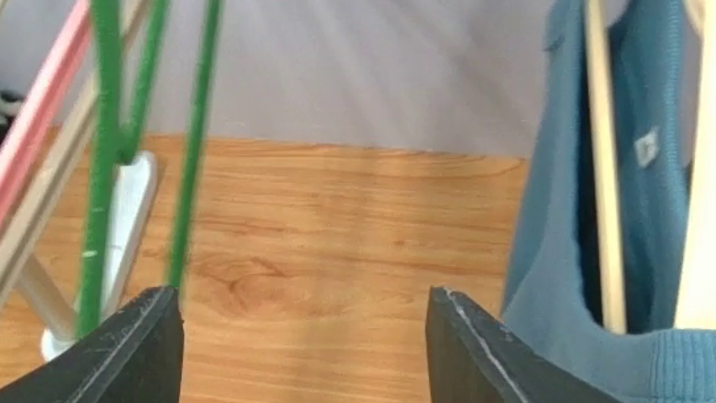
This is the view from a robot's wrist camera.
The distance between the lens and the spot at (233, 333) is 0.68 m.
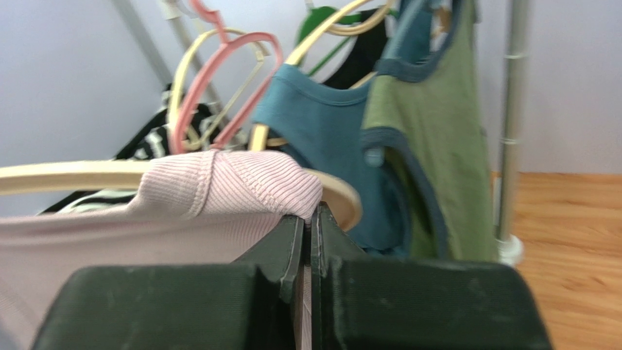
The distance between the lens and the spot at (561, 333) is 0.45 m.
